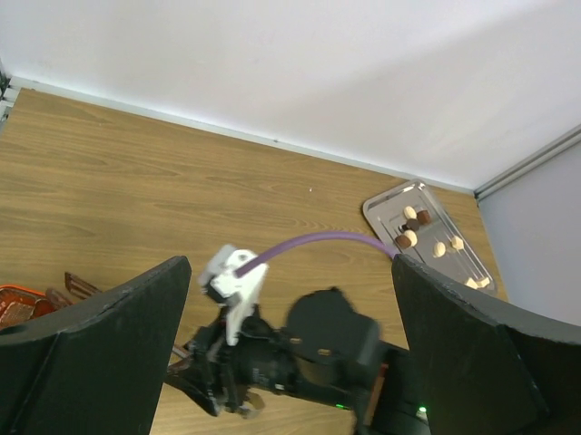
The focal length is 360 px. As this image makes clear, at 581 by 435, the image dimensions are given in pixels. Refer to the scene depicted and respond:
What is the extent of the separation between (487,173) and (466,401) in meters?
1.065

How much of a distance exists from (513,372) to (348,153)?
839 millimetres

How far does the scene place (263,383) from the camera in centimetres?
32.0

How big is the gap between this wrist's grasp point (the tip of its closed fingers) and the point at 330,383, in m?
0.151

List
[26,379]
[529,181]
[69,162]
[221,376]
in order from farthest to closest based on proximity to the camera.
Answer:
[529,181]
[69,162]
[221,376]
[26,379]

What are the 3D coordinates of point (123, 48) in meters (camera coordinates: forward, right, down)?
(0.590, -0.285, -0.289)

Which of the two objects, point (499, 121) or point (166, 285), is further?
point (499, 121)

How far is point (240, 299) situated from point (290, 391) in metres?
0.100

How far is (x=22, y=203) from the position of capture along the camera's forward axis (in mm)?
531

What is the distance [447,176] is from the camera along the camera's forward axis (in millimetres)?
1004

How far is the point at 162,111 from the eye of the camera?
709 millimetres

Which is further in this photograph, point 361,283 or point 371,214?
point 371,214

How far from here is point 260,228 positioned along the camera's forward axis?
685mm

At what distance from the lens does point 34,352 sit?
62mm

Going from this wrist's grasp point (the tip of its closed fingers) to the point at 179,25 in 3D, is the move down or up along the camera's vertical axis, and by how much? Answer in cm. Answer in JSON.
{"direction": "up", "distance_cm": 32.9}

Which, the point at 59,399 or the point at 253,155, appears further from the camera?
the point at 253,155

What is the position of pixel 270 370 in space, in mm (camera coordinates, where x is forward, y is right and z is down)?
(313, -20, 133)

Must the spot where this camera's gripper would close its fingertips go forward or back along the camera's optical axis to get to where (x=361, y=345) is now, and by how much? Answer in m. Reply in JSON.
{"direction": "forward", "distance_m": 0.094}

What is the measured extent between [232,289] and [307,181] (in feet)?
1.743

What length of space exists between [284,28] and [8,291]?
1.794ft

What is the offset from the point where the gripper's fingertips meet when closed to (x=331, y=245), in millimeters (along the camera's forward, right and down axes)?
(589, 81, 34)

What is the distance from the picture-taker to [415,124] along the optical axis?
80.4 centimetres

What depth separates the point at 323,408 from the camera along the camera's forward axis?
0.581 meters

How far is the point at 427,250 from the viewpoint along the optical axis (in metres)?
0.848

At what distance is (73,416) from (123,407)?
0.81 inches

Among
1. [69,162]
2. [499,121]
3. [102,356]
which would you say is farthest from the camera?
[499,121]

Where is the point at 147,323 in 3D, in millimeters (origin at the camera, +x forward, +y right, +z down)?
(108, -45, 32)
